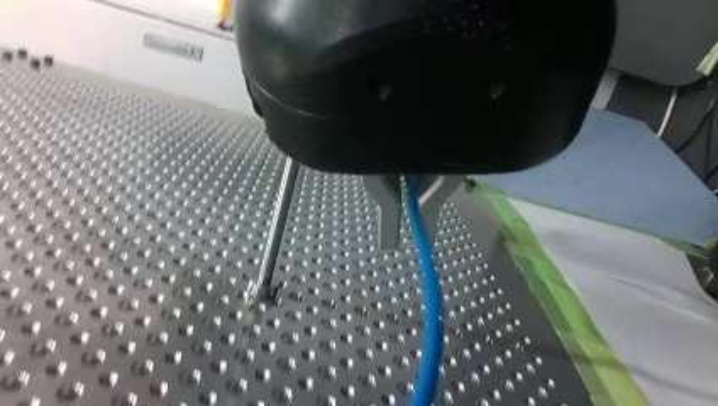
Depth-wise, which is further back, the point at 508,232 or the point at 29,171?
point at 508,232
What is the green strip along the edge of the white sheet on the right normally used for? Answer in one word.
Sticking
What distance is the thin post near 278,224 from the camera at (cm)? Leave out the unit.
28
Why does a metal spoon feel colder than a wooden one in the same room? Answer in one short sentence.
Metal conducts heat away from your hand faster than wood does.
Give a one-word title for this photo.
Robotics
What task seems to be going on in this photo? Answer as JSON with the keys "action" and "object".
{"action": "handling", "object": "blue cable"}
